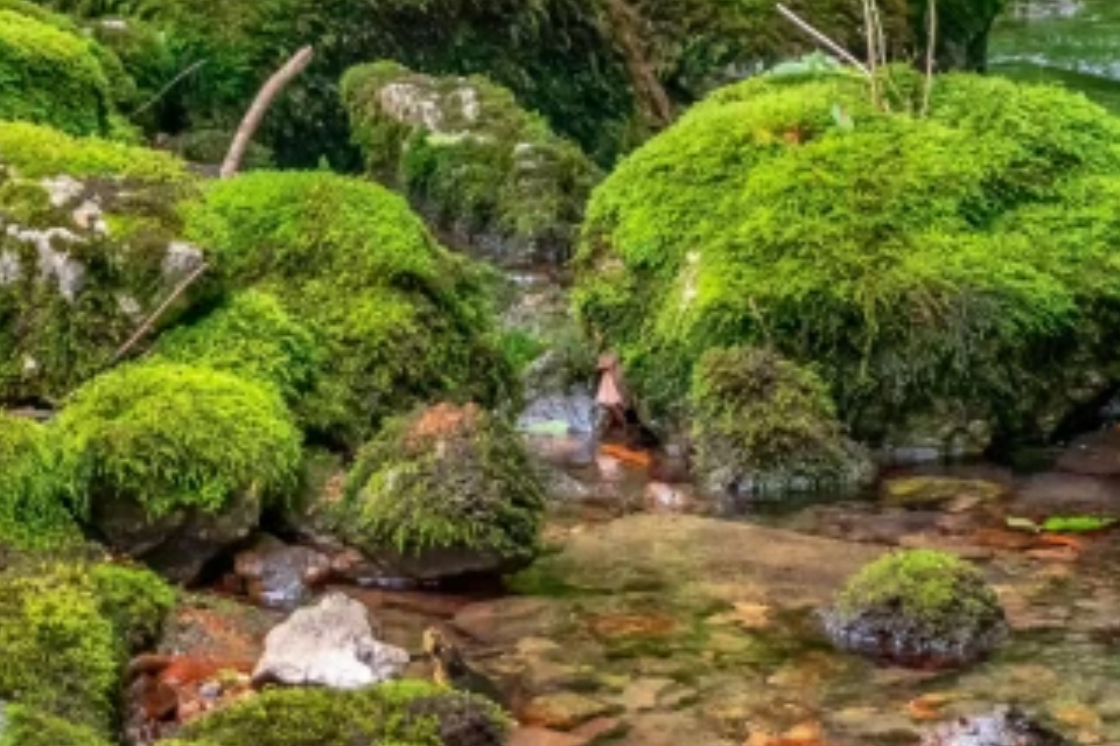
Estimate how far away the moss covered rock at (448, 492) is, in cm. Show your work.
Edge pixels: (323, 510), (545, 510)
Actual span ≈ 32.6 cm
Span in the image = 545 - 323 = 222 px
Focal length ≈ 2660 px
Depth = focal length · actual span / span in the image = 2660 · 32.6 / 222 = 390.6 cm
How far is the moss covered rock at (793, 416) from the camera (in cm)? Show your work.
Edge pixels: (688, 457), (873, 457)
Actual span ≈ 30.2 cm
Span in the image = 873 - 688 = 185 px
Depth = focal length · actual span / span in the image = 2660 · 30.2 / 185 = 434.2 cm
